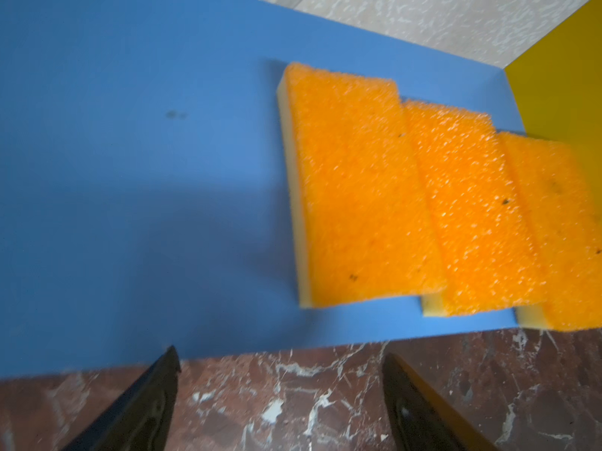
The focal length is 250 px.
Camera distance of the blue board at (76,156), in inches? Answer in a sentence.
The blue board at (76,156) lies at roughly 4.1 in from the camera.
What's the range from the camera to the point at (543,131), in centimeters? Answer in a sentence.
Along the camera's viewing axis, the point at (543,131) is 21.6 cm out.
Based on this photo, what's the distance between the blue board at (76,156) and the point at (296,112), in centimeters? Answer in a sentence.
The Euclidean distance from the blue board at (76,156) to the point at (296,112) measures 10.3 cm.
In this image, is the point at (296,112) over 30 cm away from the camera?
no
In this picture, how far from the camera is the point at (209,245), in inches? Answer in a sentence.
The point at (209,245) lies at roughly 4.5 in from the camera.
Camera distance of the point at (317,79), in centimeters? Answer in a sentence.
The z-distance from the camera to the point at (317,79) is 13.9 cm.
